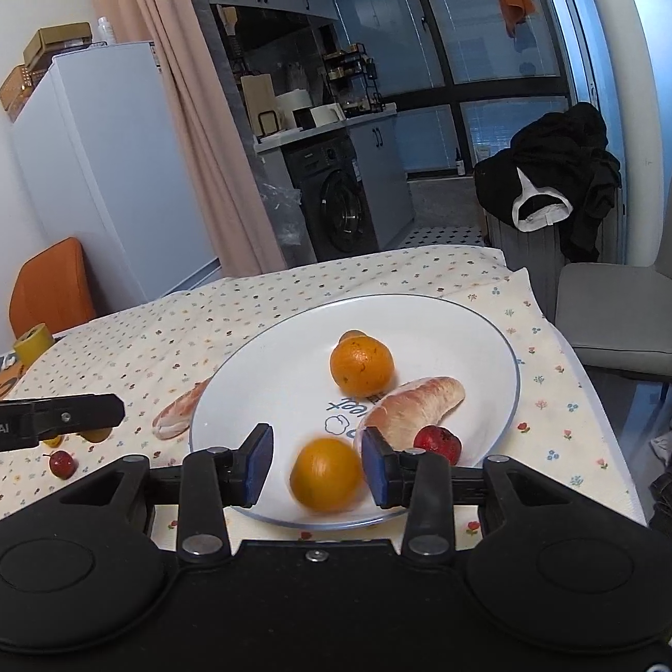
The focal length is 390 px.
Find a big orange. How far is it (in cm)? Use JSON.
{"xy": [361, 362], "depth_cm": 24.6}
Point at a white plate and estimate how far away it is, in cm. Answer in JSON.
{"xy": [278, 381], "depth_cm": 29.7}
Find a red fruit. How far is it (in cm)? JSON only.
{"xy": [436, 439], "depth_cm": 18.3}
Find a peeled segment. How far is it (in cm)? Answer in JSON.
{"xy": [422, 402], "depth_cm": 22.2}
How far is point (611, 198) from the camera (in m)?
0.736
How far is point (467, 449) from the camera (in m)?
0.182
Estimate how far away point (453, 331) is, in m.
0.262
